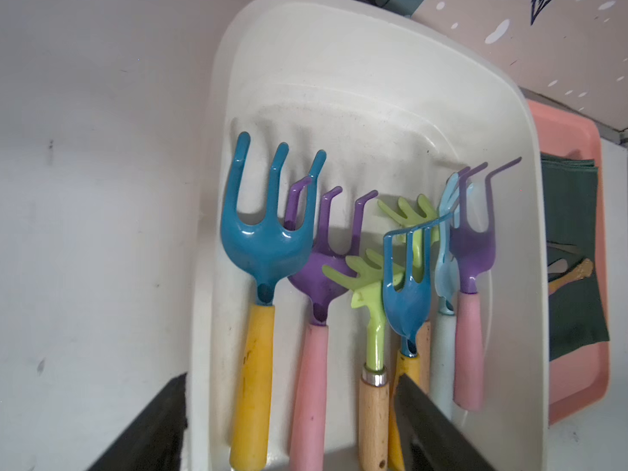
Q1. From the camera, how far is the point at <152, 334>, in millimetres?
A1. Its depth is about 185 millimetres.

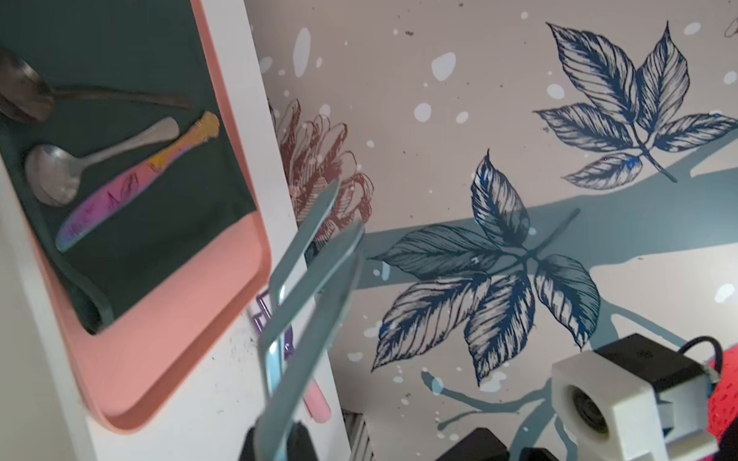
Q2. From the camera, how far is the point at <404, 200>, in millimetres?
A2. Its depth is about 643 millimetres.

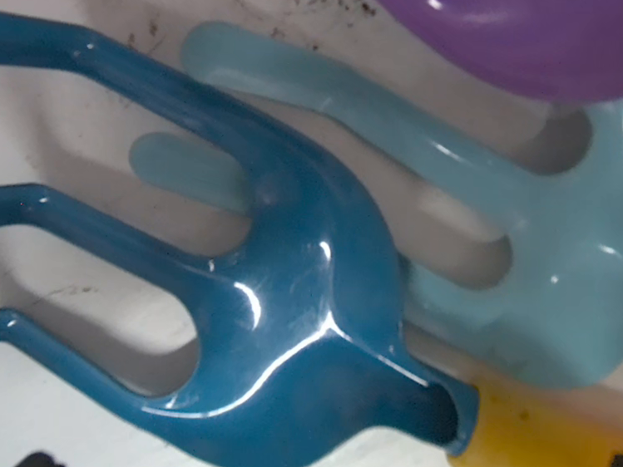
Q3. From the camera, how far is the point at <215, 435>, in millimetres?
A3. Its depth is about 127 millimetres.

